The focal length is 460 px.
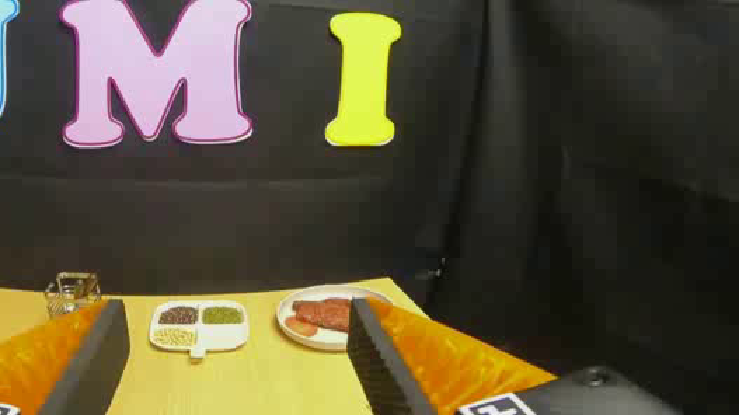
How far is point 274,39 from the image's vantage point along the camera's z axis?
0.807 m

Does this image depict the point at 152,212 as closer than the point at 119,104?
No

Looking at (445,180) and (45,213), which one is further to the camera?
(445,180)

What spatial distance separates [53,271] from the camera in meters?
0.759

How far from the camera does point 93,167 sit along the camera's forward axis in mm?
737

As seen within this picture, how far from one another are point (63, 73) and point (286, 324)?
2.106 feet

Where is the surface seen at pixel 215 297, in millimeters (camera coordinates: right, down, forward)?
(-278, 205, 824)

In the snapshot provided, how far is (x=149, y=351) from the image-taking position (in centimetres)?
61.9

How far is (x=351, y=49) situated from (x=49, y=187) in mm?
679

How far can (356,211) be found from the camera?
3.260 ft

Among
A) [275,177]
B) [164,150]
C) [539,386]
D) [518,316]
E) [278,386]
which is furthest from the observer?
[518,316]

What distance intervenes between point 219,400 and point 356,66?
0.739 m

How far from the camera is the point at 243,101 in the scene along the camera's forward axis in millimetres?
818

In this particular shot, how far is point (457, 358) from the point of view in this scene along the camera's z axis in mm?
116

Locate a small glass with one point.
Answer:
(72, 290)

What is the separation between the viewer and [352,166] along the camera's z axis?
0.958m

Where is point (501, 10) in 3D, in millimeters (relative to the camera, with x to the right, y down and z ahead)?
(352, -522, 1006)

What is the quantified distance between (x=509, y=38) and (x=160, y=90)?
81.3 centimetres
